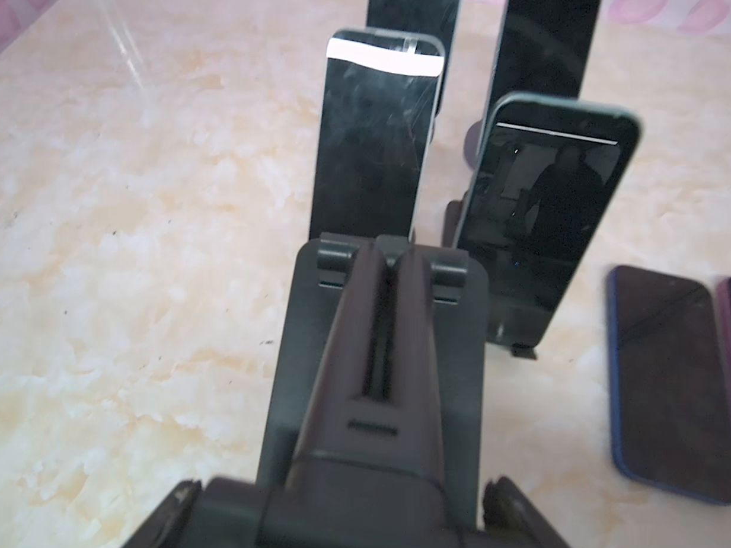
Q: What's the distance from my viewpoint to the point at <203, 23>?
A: 483 millimetres
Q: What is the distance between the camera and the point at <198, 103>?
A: 414 millimetres
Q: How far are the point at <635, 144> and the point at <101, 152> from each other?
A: 431 millimetres
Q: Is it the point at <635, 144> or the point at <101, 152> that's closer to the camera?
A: The point at <635, 144>
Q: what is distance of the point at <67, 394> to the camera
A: 267 millimetres
